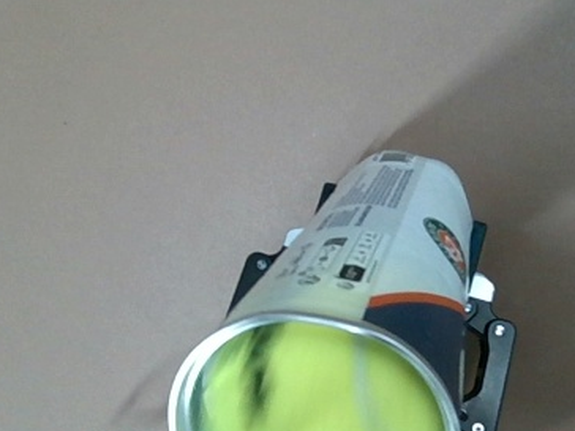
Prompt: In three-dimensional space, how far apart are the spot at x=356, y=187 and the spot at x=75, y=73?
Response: The distance of the spot at x=356, y=187 from the spot at x=75, y=73 is about 0.219 m.

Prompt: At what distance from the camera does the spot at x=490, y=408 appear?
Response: The camera sees the spot at x=490, y=408 at a depth of 0.293 m.

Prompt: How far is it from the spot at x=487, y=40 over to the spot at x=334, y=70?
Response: Between the spot at x=487, y=40 and the spot at x=334, y=70, the distance is 0.080 m.

